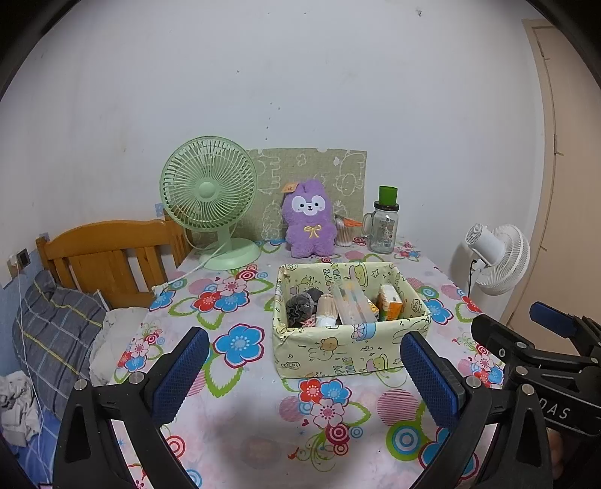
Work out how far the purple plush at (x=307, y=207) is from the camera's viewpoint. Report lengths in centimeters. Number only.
60.2

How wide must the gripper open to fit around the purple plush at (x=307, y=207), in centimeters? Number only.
12.3

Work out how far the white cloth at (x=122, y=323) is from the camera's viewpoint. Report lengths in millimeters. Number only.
474

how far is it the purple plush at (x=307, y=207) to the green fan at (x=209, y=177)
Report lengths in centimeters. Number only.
27.4

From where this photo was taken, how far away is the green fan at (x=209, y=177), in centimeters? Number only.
41.8

